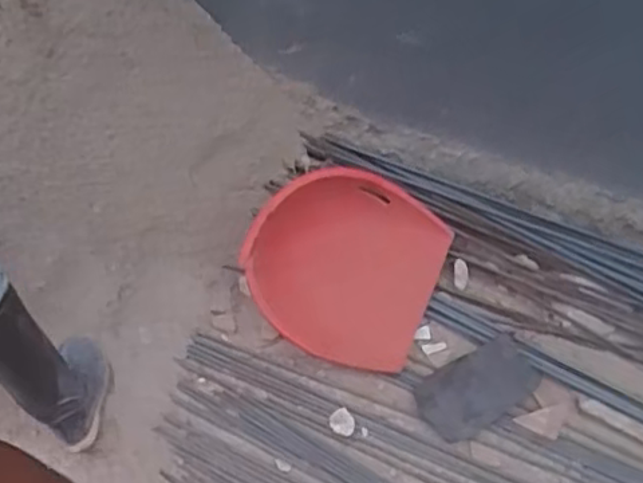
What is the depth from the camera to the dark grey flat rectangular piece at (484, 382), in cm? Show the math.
Edges: (426, 423), (526, 356)
True size parallel to the image plane ≈ 26.1 cm
Apparent size = √((526 - 426)² + (423 - 356)²) = 120 px
Focal length ≈ 770 px
Distance from the camera = focal length × true size / apparent size = 770 × 26.1 / 120 = 167.5 cm
